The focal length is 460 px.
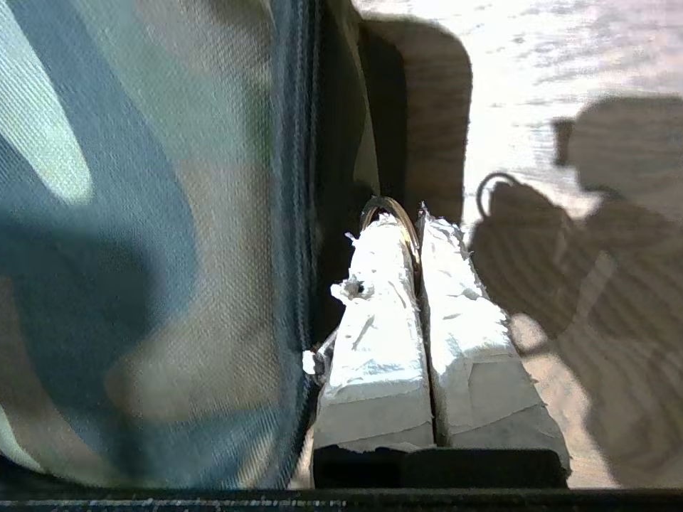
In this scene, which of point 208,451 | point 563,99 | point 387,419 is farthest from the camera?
point 563,99

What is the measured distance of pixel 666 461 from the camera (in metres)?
0.260

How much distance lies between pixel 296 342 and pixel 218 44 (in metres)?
0.079

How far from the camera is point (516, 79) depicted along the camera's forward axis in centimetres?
24.4

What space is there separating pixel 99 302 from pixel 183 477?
0.065m

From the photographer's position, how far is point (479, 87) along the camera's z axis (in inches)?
9.89

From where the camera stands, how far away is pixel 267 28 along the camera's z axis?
107 millimetres

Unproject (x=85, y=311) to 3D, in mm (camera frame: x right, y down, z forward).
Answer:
(-76, 17, 141)

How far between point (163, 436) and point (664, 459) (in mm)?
283

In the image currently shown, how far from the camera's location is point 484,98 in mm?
252

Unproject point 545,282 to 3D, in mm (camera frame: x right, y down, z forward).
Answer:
(121, 16, 263)

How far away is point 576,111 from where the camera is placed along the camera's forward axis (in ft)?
0.779

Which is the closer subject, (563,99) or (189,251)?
(189,251)

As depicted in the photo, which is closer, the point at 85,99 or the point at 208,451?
the point at 85,99

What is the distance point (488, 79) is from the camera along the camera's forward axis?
0.817 feet

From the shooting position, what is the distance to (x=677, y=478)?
260 millimetres

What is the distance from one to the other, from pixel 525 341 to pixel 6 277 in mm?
255

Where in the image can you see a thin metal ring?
(393, 209)
